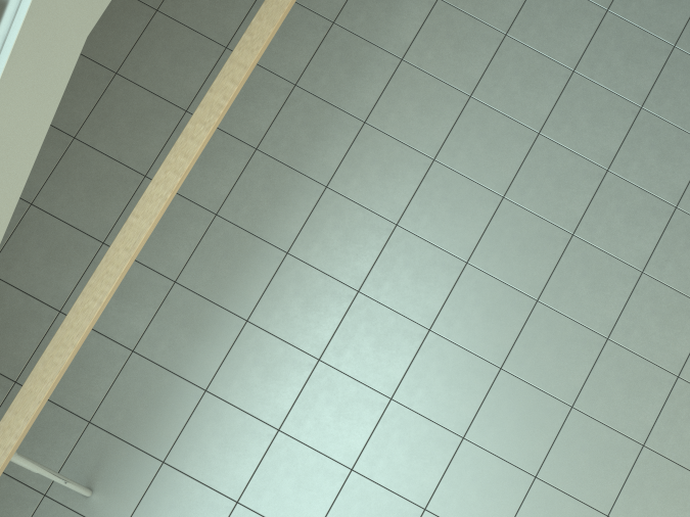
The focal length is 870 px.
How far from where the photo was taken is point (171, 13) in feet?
13.3

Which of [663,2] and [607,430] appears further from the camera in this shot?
[663,2]

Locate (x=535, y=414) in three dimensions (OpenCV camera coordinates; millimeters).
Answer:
(748, 595, 3373)

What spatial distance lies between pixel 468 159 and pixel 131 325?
1.52 metres

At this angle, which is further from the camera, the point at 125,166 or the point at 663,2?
the point at 663,2

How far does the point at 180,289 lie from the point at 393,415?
3.19 ft

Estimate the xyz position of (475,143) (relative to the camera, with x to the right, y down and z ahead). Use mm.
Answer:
(543, -451, 3828)

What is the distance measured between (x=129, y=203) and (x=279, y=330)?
788 millimetres

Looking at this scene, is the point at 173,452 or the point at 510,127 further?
the point at 510,127

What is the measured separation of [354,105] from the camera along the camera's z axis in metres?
3.89

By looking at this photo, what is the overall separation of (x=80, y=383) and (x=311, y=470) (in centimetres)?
95

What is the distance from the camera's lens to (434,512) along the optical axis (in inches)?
127

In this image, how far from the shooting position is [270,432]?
11.0 feet

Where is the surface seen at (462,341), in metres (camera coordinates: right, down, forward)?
(0.47, 0.32, 3.49)

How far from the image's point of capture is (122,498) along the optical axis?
10.6 feet

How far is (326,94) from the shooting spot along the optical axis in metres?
3.91

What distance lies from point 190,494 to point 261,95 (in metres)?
1.66

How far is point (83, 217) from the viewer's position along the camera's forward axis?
12.1 ft

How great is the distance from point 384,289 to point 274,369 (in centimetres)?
55

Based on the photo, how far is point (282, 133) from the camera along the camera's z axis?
3837mm

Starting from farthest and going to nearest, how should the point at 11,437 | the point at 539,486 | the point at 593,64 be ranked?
the point at 593,64 → the point at 539,486 → the point at 11,437

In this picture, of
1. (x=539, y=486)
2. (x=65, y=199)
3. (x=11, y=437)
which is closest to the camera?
(x=11, y=437)

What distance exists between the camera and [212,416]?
11.1ft
